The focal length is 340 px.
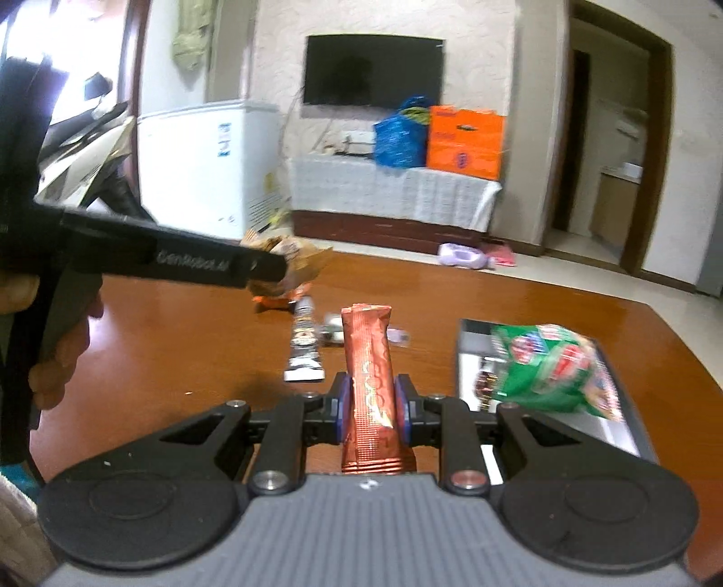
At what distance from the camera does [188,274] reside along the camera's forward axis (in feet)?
0.410

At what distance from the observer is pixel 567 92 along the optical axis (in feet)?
5.581

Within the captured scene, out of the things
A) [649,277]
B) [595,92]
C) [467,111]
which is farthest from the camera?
[595,92]

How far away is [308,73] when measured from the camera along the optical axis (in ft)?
6.474

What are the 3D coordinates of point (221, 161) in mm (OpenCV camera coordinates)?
(-884, -853, 1767)

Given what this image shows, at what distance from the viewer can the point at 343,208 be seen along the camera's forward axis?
203.5 centimetres

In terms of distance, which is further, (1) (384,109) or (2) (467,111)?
(1) (384,109)

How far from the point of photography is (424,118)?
1.757 meters

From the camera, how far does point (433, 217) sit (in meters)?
1.950

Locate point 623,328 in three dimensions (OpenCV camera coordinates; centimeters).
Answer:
(44.7, 4.5, 45.9)

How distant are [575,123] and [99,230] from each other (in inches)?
158.63

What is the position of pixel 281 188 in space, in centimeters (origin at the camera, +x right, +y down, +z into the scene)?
(-66.4, -88.0, 243.3)

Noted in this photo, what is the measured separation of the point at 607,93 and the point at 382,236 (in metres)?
3.231

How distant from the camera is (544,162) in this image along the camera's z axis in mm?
1995

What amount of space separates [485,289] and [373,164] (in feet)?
5.057

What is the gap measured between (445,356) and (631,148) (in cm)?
414.2

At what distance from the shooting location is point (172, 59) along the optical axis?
180.0 cm

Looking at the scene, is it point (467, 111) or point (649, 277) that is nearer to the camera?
point (467, 111)

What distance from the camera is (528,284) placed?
580 millimetres

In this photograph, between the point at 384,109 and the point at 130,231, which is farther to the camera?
the point at 384,109

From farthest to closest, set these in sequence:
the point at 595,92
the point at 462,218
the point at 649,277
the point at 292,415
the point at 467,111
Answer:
the point at 595,92 → the point at 649,277 → the point at 462,218 → the point at 467,111 → the point at 292,415

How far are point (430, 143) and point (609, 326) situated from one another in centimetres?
163.1

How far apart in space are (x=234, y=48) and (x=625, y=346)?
2988 mm
